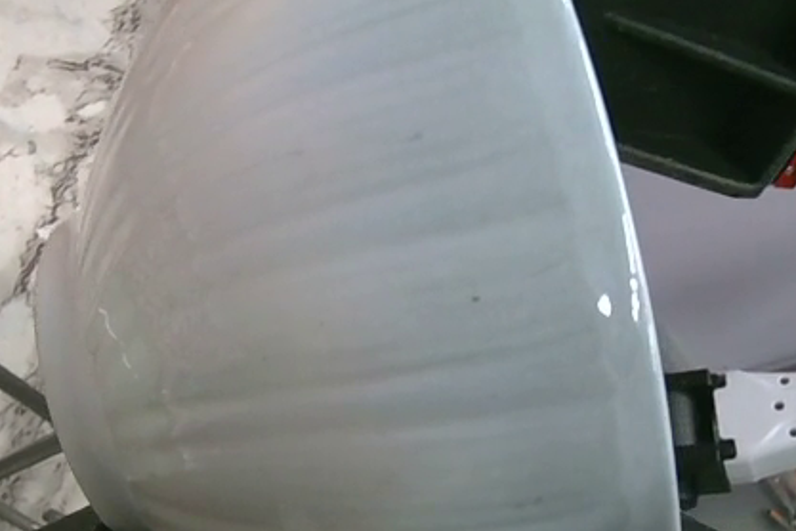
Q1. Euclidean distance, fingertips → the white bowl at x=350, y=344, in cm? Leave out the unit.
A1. 8.5

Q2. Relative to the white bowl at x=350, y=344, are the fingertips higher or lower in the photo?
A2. lower

